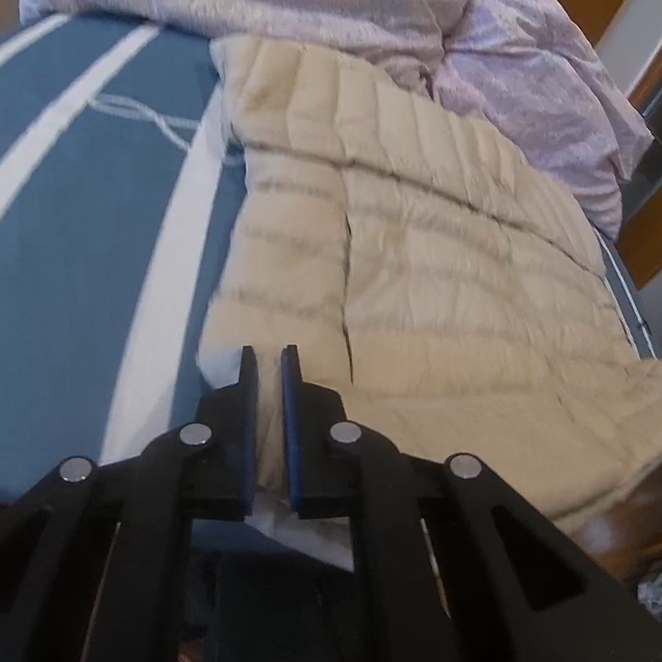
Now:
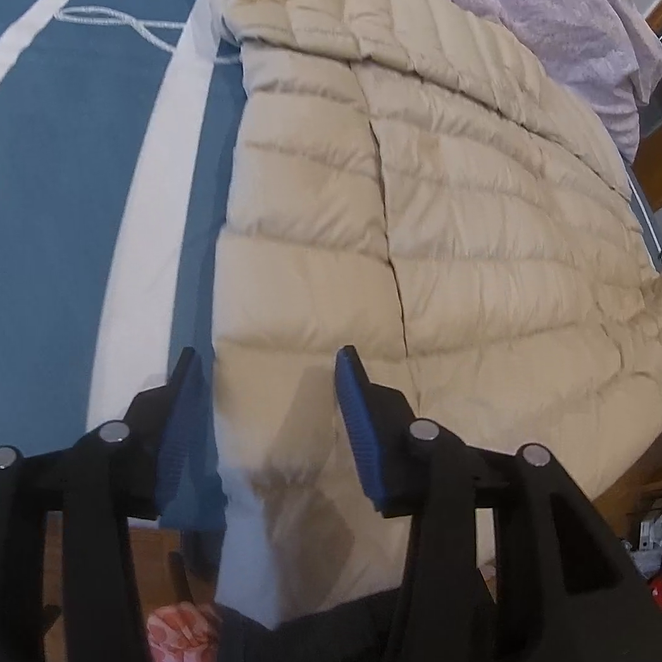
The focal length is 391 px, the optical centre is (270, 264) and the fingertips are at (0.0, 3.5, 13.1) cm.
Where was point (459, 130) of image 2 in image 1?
[426, 223]
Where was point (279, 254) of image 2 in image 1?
[255, 316]
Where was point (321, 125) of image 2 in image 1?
[302, 217]
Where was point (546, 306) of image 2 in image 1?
[491, 371]
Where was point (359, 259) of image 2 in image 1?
[319, 324]
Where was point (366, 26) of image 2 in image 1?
[353, 132]
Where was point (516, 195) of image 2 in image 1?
[473, 279]
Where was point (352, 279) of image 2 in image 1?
[311, 338]
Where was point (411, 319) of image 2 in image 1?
[359, 373]
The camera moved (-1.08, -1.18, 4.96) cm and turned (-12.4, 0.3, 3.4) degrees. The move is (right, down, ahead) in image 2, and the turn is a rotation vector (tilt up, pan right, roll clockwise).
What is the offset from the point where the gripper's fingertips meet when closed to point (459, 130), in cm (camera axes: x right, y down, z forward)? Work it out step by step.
Match in image 1: (426, 223)
Lens distortion: too large to triangulate
Estimated depth ≈ 23.5 cm
Right of the camera ≈ 13.0 cm
Down from the camera ≈ -9.2 cm
Offset = (right, down, depth) - fingertips = (13.0, -9.2, 23.5) - (0.0, 3.5, 13.1) = (13.0, -12.7, 10.4) cm
Would closing now pinch that exact spot? no
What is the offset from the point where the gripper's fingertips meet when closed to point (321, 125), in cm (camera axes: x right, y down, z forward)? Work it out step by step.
Match in image 1: (302, 217)
Lens distortion: too large to triangulate
Estimated depth ≈ 19.4 cm
Right of the camera ≈ 2.7 cm
Down from the camera ≈ -7.2 cm
Offset = (right, down, depth) - fingertips = (2.7, -7.2, 19.4) - (0.0, 3.5, 13.1) = (2.7, -10.7, 6.3) cm
Would closing now pinch that exact spot? no
